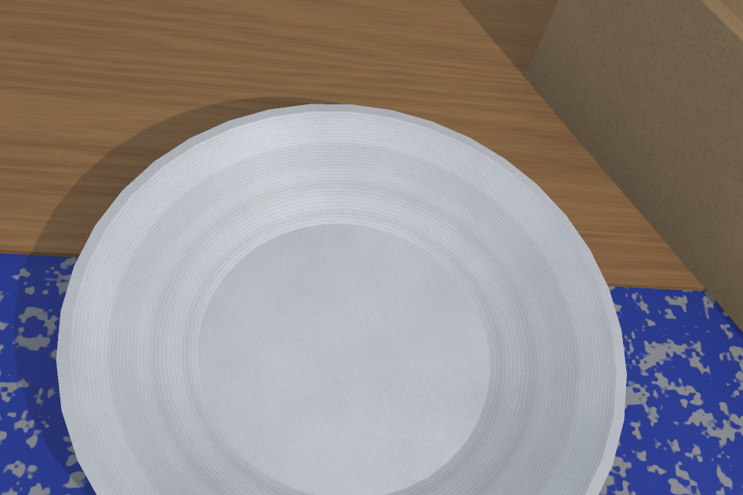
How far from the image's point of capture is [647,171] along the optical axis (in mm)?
258

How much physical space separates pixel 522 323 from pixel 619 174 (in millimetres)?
77

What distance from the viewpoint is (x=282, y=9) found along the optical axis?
0.293 metres

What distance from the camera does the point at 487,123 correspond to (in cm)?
27.9

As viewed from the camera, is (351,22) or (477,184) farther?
(351,22)

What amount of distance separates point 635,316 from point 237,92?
0.514 ft

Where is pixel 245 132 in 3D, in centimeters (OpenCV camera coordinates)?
(-3.9, -3.6, 23.4)

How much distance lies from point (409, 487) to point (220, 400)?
57 millimetres

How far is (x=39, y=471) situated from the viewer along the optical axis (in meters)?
0.199

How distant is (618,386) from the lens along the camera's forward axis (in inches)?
8.17

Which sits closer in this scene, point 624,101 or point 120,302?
point 120,302

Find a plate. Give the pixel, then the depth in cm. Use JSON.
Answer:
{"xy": [339, 320], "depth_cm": 22.6}

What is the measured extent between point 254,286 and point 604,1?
5.66 inches

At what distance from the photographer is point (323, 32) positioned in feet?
0.953

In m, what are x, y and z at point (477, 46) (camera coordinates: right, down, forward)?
(0.042, -0.079, 0.299)

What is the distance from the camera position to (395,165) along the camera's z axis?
24.5 cm

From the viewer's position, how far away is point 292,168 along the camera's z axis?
240 mm

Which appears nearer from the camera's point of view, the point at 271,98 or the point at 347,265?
the point at 347,265
